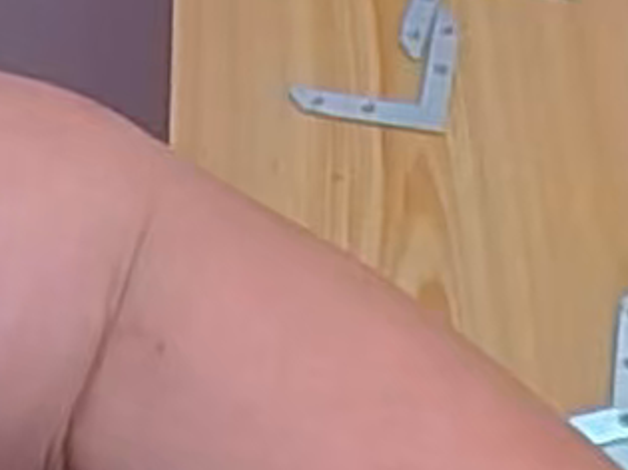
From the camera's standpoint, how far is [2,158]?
27.3 centimetres

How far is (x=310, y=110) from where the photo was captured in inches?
15.75

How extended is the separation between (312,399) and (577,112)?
0.155 metres

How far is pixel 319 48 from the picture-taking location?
0.412m

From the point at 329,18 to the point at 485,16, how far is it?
1.73 inches

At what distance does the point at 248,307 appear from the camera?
287mm

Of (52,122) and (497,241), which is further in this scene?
(497,241)

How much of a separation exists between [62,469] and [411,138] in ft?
0.469

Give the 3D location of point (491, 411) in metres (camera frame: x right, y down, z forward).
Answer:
(0.033, 0.033, 0.279)

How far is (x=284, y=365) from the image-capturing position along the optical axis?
28.2cm

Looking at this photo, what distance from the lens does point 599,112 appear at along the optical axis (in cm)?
40.1

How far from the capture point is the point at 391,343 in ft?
0.934

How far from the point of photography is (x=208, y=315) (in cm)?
28.6

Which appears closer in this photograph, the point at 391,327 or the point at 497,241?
the point at 391,327

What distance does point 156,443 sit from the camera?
281 millimetres

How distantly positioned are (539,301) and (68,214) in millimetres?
142

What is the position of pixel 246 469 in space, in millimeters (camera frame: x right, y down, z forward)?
(-13, 44, 277)

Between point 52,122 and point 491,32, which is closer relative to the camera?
point 52,122

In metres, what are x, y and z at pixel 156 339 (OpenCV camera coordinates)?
(-0.031, 0.020, 0.284)

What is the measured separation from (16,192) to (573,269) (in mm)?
161
